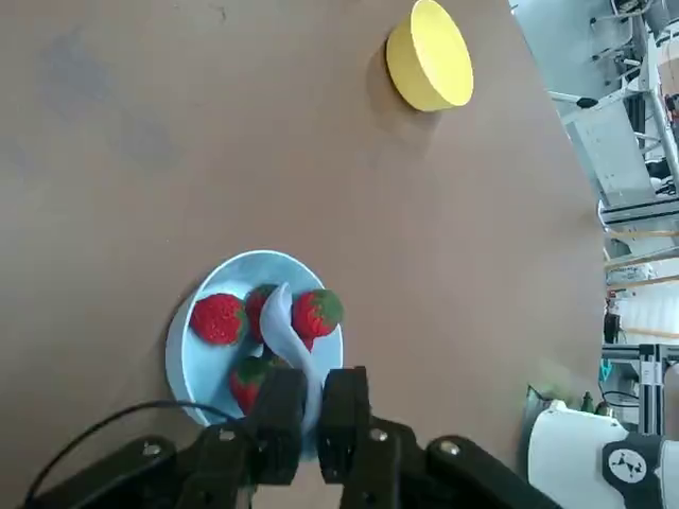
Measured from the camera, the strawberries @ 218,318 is 0.245 m away.
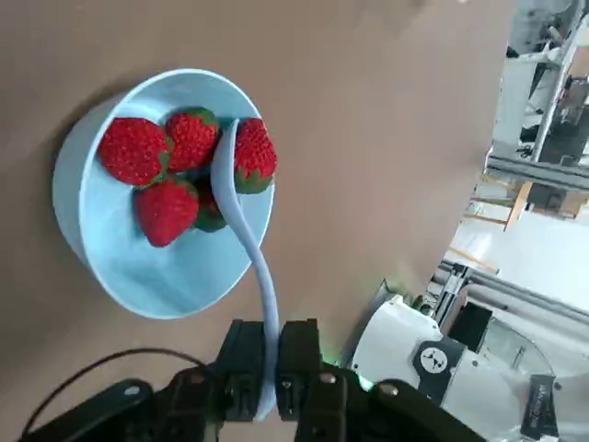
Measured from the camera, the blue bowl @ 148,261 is 0.203 m away.
